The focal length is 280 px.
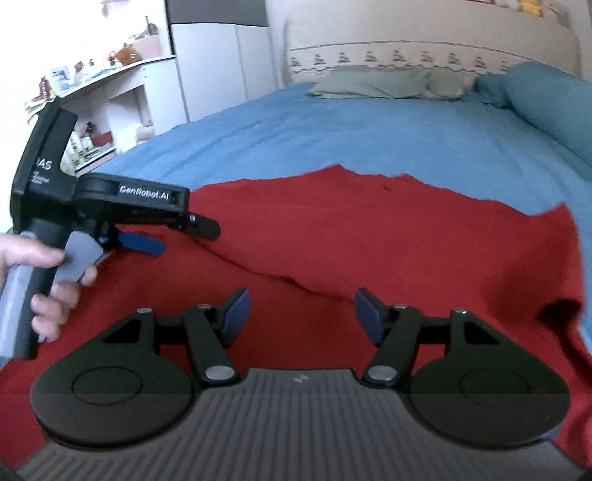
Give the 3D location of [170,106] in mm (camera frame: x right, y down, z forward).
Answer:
(-551, -538, 983)

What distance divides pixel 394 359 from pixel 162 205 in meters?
0.16

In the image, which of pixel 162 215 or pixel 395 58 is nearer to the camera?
pixel 162 215

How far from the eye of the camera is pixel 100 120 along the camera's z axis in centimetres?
104.3

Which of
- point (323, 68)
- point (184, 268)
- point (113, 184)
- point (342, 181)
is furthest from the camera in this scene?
point (323, 68)

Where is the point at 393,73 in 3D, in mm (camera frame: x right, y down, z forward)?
(396, -682, 981)

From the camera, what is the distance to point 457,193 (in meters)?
0.28

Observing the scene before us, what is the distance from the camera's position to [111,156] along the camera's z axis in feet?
3.44

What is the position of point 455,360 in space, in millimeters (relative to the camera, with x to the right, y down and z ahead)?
(39, 32, 56)

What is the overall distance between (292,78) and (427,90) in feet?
3.07

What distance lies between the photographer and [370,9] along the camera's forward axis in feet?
3.71

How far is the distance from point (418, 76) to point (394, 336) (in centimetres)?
117.3

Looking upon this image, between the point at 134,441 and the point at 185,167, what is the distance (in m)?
0.52

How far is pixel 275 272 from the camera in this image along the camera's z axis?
205 millimetres

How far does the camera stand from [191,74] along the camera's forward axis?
1053 millimetres

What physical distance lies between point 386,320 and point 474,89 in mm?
1459

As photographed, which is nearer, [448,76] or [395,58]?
[448,76]

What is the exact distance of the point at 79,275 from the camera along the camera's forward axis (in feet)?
0.54

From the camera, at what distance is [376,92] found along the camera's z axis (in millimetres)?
973

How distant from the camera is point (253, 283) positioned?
0.20 meters

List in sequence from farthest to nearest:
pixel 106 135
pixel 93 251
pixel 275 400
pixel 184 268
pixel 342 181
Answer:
pixel 106 135
pixel 342 181
pixel 184 268
pixel 93 251
pixel 275 400

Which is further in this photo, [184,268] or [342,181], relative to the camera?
[342,181]

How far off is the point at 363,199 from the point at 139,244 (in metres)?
0.24
